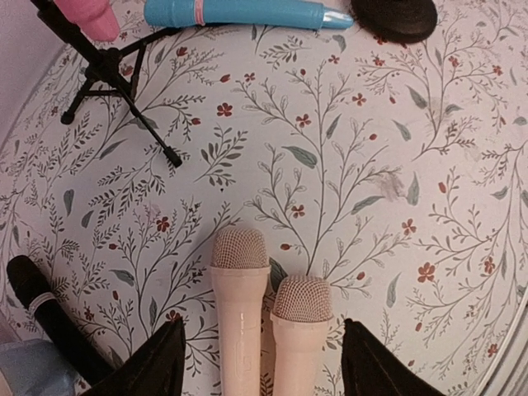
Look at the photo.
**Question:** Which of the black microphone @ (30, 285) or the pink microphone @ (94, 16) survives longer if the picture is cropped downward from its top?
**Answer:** the black microphone

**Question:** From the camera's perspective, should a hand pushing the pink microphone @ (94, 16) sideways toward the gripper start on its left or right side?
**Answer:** left

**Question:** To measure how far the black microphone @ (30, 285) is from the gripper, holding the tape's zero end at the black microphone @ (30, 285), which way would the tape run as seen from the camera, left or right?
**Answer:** right

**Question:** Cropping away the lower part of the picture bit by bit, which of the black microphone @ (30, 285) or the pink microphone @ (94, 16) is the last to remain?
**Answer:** the pink microphone

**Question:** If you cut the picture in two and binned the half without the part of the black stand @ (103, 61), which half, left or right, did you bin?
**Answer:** right

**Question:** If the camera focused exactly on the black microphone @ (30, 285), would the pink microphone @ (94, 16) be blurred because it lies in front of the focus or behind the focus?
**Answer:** in front of the focus

